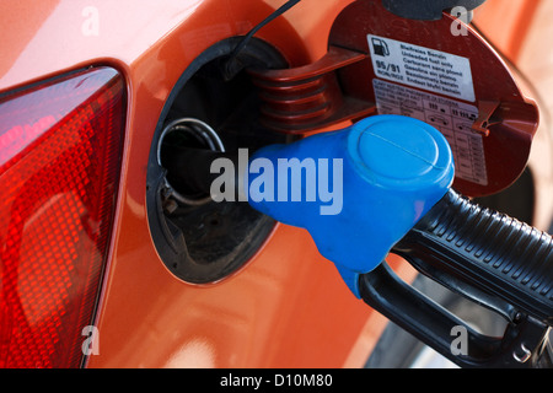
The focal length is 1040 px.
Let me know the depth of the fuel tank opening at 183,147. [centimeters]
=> It's 67.5 cm away.
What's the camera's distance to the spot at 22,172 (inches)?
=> I'd say 21.4 in.
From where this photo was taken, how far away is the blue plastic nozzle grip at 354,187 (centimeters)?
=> Looks like 59.1 cm.
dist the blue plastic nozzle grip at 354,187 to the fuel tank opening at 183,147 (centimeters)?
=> Just about 13.7 cm.
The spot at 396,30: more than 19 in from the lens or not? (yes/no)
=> Yes
